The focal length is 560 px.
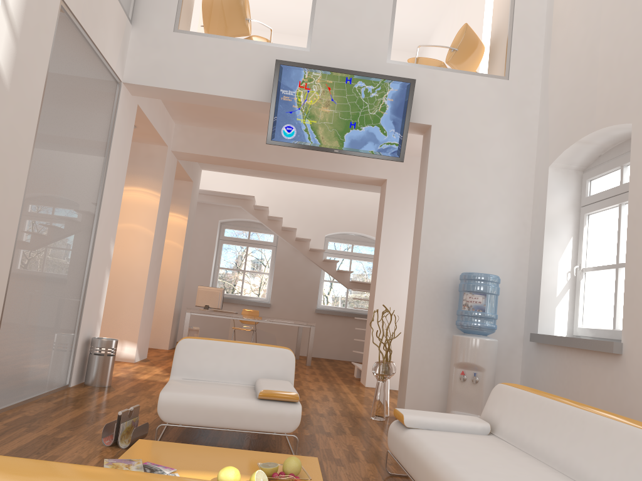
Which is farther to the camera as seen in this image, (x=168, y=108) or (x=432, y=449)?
(x=168, y=108)

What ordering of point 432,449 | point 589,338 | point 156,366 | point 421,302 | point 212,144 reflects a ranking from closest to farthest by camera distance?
point 432,449 < point 589,338 < point 421,302 < point 156,366 < point 212,144

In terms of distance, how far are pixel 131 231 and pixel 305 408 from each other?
12.1 ft

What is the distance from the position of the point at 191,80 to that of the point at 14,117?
2.28 m

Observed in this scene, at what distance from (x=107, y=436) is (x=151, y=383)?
2.49m

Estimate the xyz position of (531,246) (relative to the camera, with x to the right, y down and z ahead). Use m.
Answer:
(2.12, 0.06, 5.59)

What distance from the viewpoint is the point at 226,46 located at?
5666 millimetres

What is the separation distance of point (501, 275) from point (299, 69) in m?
2.85

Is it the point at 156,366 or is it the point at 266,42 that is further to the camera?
the point at 156,366

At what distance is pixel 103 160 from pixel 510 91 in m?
4.18

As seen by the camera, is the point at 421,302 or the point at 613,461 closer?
the point at 613,461

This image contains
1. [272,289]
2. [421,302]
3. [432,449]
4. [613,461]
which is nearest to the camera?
[613,461]

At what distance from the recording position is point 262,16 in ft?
18.9

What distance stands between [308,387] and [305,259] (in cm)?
506

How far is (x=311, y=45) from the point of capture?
5.73 meters

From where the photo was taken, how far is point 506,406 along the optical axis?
332cm

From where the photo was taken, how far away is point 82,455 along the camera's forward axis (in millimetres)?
3164

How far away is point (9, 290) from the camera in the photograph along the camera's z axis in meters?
3.83

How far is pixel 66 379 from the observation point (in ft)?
16.7

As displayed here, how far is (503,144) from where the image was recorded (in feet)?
18.9

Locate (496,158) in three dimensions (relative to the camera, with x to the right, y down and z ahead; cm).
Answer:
(181, -84, 572)

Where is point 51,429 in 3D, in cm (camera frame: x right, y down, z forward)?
(-177, 124, 364)

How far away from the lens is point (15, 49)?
11.5 feet
